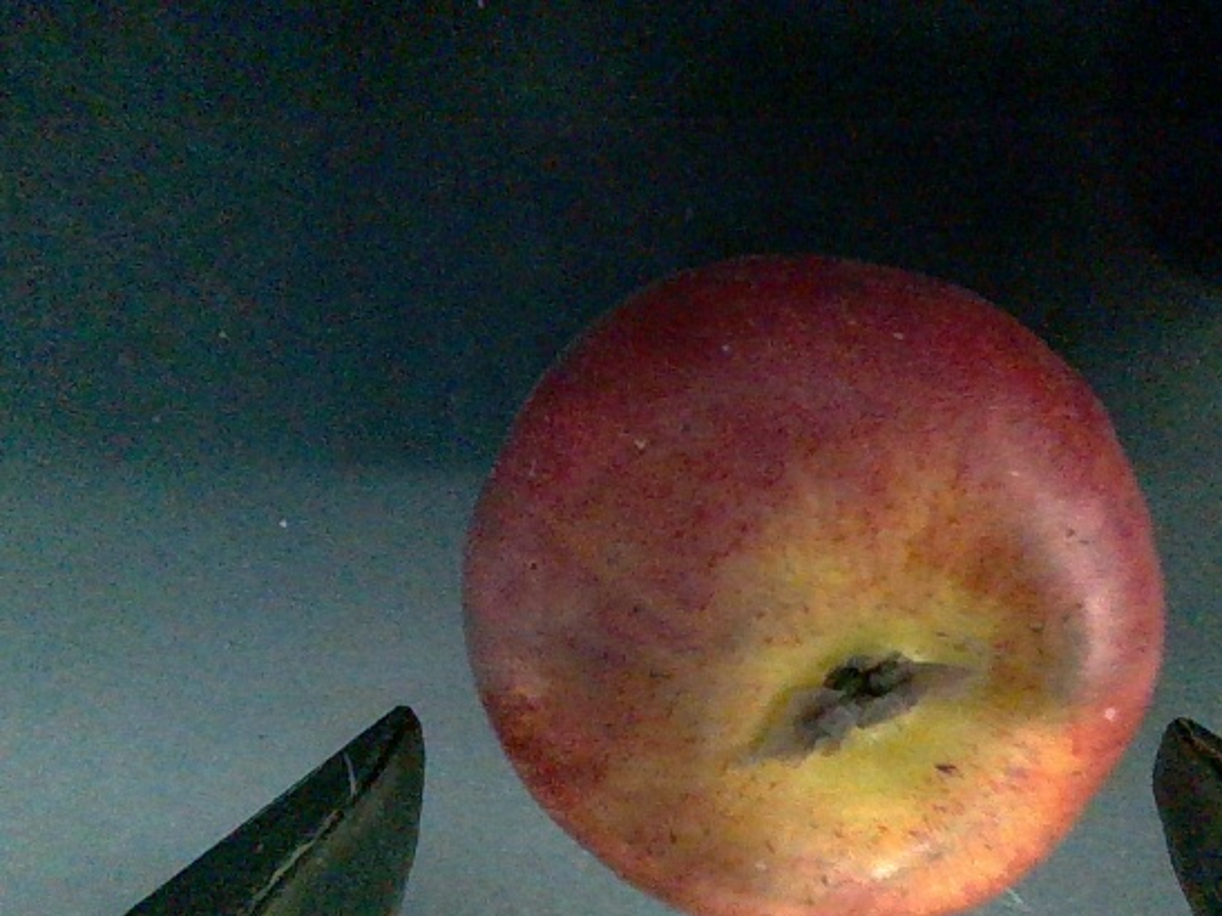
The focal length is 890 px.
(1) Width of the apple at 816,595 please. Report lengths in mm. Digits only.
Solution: 67
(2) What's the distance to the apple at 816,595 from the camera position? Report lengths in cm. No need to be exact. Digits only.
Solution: 8
